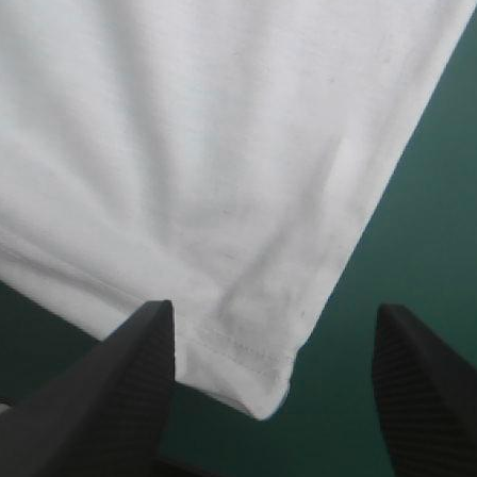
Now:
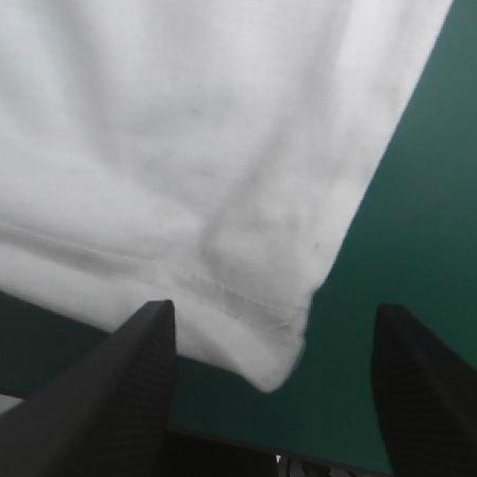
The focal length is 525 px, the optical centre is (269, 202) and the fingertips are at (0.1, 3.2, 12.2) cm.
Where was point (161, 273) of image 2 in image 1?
[188, 327]
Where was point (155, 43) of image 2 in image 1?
[207, 166]
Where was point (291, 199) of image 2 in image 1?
[287, 279]
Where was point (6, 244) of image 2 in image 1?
[88, 293]
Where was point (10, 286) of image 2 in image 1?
[86, 325]
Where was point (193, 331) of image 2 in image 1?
[209, 371]
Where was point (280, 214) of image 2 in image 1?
[278, 289]
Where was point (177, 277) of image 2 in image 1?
[199, 331]
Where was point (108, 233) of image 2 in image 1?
[156, 293]
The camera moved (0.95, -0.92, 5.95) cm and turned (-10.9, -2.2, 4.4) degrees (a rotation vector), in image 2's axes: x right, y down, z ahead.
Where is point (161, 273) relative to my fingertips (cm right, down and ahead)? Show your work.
In image 1: (188, 327)
Lens distortion: small
Without the rotation = (188, 327) rotated by (10.9, 2.2, -4.4) degrees = (216, 229)
Disparity in x = 216 - 161 = 55 px
Pixels from centre = 216 - 269 = -53 px
Depth = (focal length * move right - pixels from centre * move ahead) / disparity = (525 * 0.95 - (-53) * 5.95) / 55 = (498.75 - (-315.35)) / 55 = 814.1 / 55 = 14.8 cm
Right of the camera = (x - centre x) * depth / focal length = (161 - 269) * 14.8 / 525 = -3.0 cm
Down from the camera = (y - centre y) * depth / focal length = (273 - 202) * 14.8 / 525 = 2.0 cm
From the fingertips = (right, down, depth) - fingertips = (-3.0, 2.0, 14.8) - (0.1, 3.2, 12.2) = (-3.1, -1.2, 2.6) cm
Between the fingers? no
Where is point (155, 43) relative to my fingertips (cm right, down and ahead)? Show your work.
In image 1: (207, 166)
Lens distortion: small
Without the rotation = (207, 166) rotated by (10.9, 2.2, -4.4) degrees = (219, 68)
Disparity in x = 219 - 155 = 64 px
Pixels from centre = 219 - 269 = -50 px
Depth = (focal length * move right - pixels from centre * move ahead) / disparity = (525 * 0.95 - (-50) * 5.95) / 64 = (498.75 - (-297.5)) / 64 = 796.25 / 64 = 12.4 cm
Right of the camera = (x - centre x) * depth / focal length = (155 - 269) * 12.4 / 525 = -2.7 cm
Down from the camera = (y - centre y) * depth / focal length = (43 - 202) * 12.4 / 525 = -3.8 cm
From the fingertips = (right, down, depth) - fingertips = (-2.7, -3.8, 12.4) - (0.1, 3.2, 12.2) = (-2.8, -7.0, 0.2) cm
Between the fingers? no
